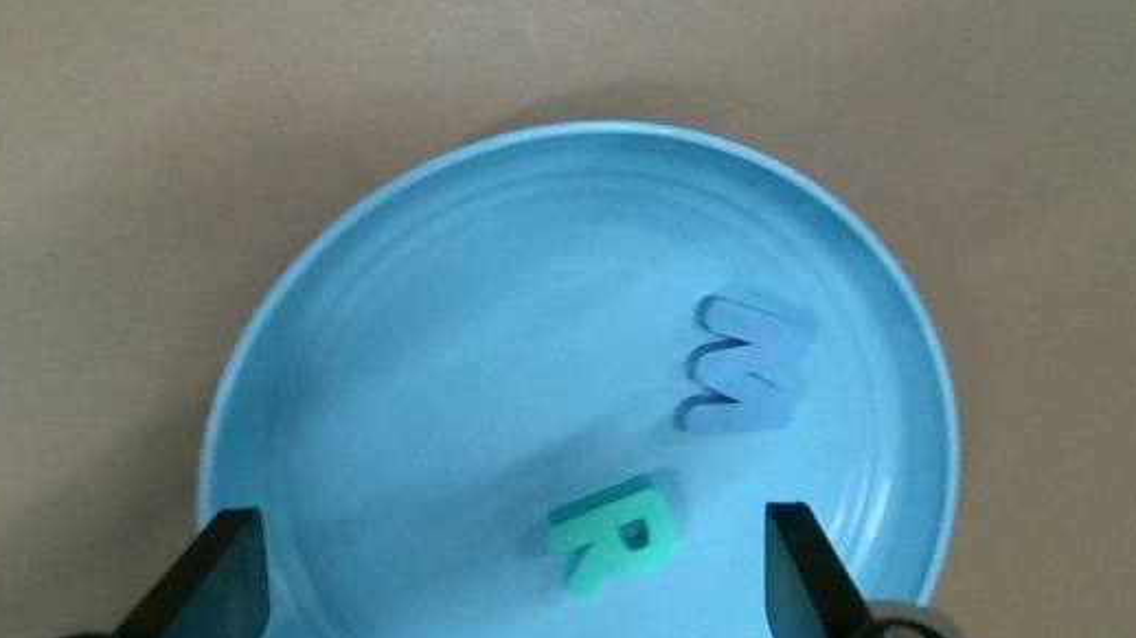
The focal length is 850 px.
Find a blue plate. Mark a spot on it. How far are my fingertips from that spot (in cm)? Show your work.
Where the fingertips would meet: at (516, 516), depth ≈ 16.4 cm
Blue plate: at (393, 334), depth ≈ 22.6 cm
Ahead = object depth - fingertip depth = 22.6 - 16.4 = 6.2 cm
Right of the fingertips ≈ -3.7 cm
Down from the fingertips ≈ -2.6 cm
Straight-line distance = sqrt(ahead^2 + right^2 + down^2) = sqrt(6.2^2 + (-3.7)^2 + (-2.6)^2) = 7.7 cm
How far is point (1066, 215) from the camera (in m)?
0.252
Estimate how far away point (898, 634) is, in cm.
10.5
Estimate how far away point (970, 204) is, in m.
0.248
